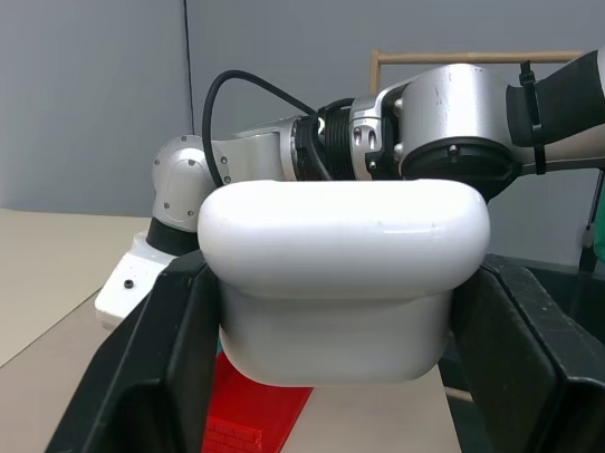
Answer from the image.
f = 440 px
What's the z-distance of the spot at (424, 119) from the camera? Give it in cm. 25.5 cm
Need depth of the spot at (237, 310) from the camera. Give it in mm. 87 mm
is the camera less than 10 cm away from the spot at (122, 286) nope
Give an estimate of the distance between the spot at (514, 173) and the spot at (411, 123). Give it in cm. 6.5 cm
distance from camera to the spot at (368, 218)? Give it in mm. 74 mm
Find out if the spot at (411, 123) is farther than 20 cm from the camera yep
